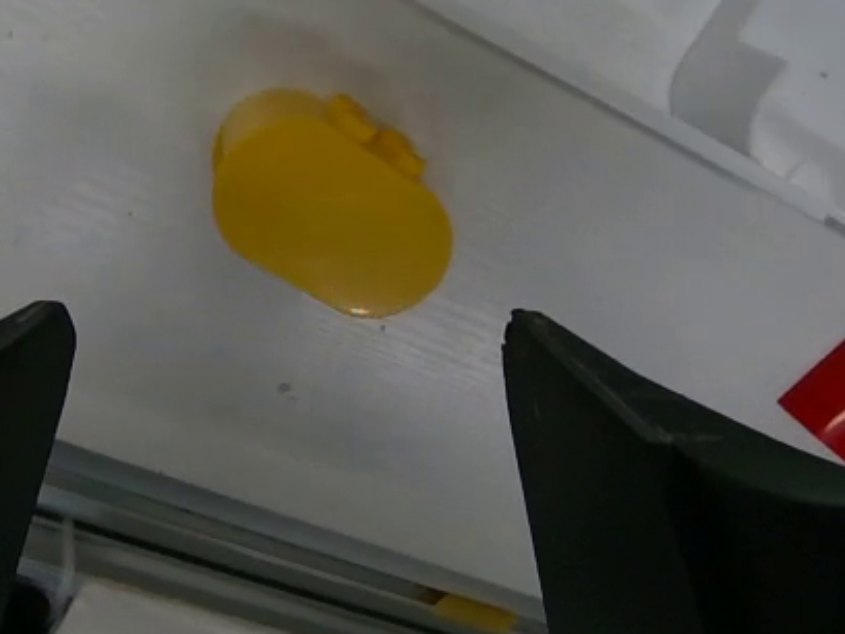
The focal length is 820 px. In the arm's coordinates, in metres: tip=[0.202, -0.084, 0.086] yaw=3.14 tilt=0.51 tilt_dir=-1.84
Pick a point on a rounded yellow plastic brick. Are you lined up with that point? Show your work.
Rounded yellow plastic brick: pixel (322, 199)
Going straight down, the gripper lands at: (257, 227)
Error right in the picture ≈ 0.015 m
Error up in the picture ≈ 0.007 m
Picture right, in the arm's axes = (cos(yaw), sin(yaw)) = (cos(3.14), sin(3.14)) = (-1.000, 0.002)
Picture up, in the arm's axes = (-sin(yaw), cos(yaw)) = (-0.002, -1.000)
Move = error right * picture right + error up * picture up = 0.015 * (-1.000, 0.002) + 0.007 * (-0.002, -1.000) = (-0.015, -0.007) m
Target = tip + move = (0.202, -0.084) + (-0.015, -0.007) = (0.187, -0.091) m
Distance to move = sqrt((-0.015)^2 + (-0.007)^2) = 0.017 m
Lined up (within 0.02 m)? 0.017 < 0.02, so yes
